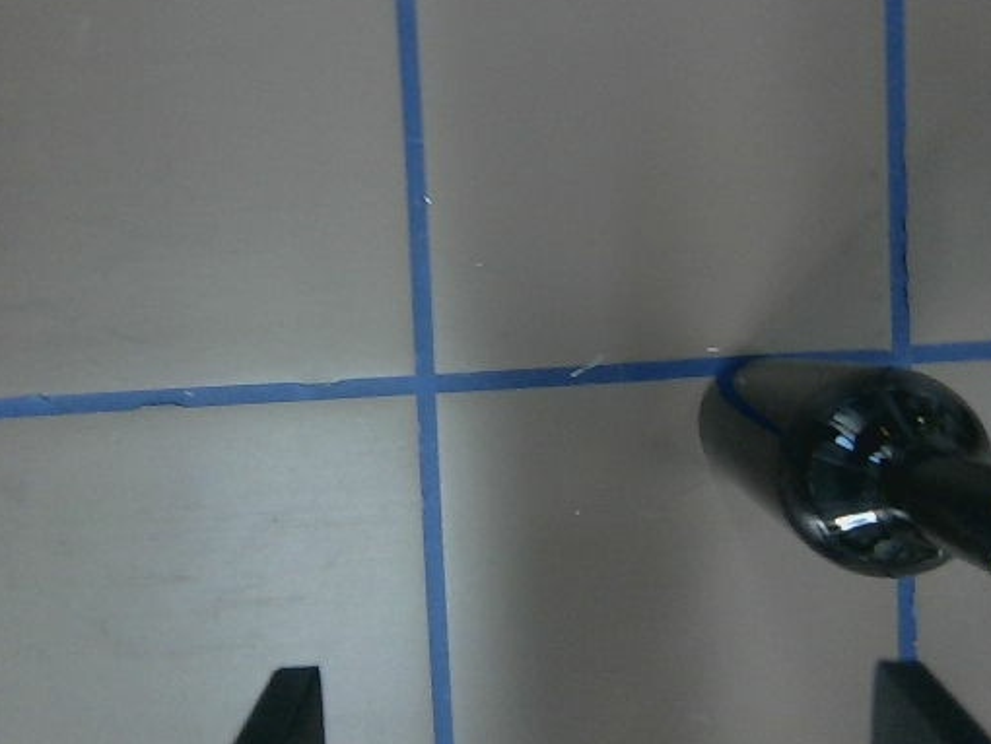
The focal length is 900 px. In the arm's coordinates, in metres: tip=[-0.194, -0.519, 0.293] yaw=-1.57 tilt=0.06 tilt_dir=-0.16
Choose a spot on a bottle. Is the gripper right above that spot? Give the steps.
Bottle: at (873, 455)
Spot straight below the gripper: (541, 450)
Error right in the picture ~ 0.102 m
Error up in the picture ~ 0.021 m
Picture right, in the arm's axes = (cos(yaw), sin(yaw)) = (cos(-1.57), sin(-1.57)) = (0.001, -1.000)
Picture up, in the arm's axes = (-sin(yaw), cos(yaw)) = (1.000, 0.001)
Move = error right * picture right + error up * picture up = 0.102 * (0.001, -1.000) + 0.021 * (1.000, 0.001) = (0.021, -0.102) m
Target = tip + move = (-0.194, -0.519) + (0.021, -0.102) = (-0.173, -0.621) m
Length of the move = sqrt(0.021**2 + (-0.102)**2) = 0.104 m
Lined up (within 0.02 m)? 0.104 >= 0.02, so no
